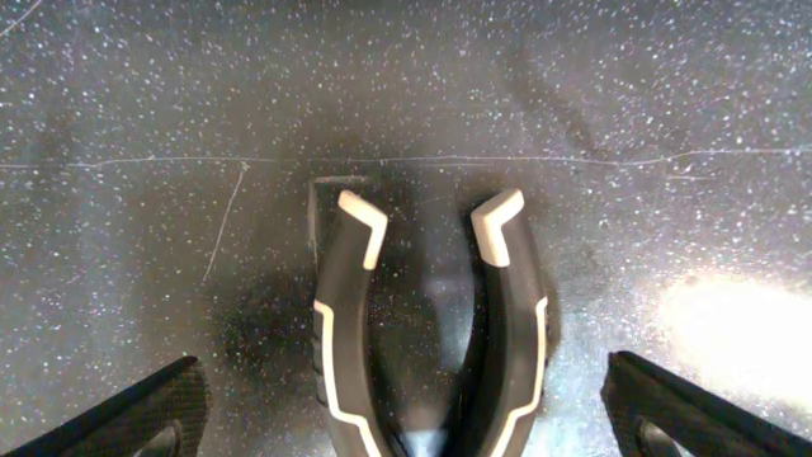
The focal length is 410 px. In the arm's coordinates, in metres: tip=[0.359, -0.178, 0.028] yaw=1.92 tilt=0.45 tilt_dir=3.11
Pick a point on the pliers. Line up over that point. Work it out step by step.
Pliers: at (500, 418)
Where the gripper would land: (392, 360)
Offset right in the picture ≈ 0.024 m
Offset up in the picture ≈ -0.009 m
Picture right, in the arm's axes = (cos(yaw), sin(yaw)) = (cos(1.92), sin(1.92)) = (-0.342, 0.940)
Picture up, in the arm's axes = (-sin(yaw), cos(yaw)) = (-0.940, -0.342)
Move = offset right × picture right + offset up × picture up = 0.024 × (-0.342, 0.940) + (-0.009) × (-0.940, -0.342) = (0.000, 0.026) m
New position = tip + move = (0.359, -0.178) + (0.000, 0.026) = (0.359, -0.152) m
Length of the move = √(0.000² + 0.026²) = 0.026 m
Lined up already (within 0.02 m)? 0.026 ≥ 0.02, so no
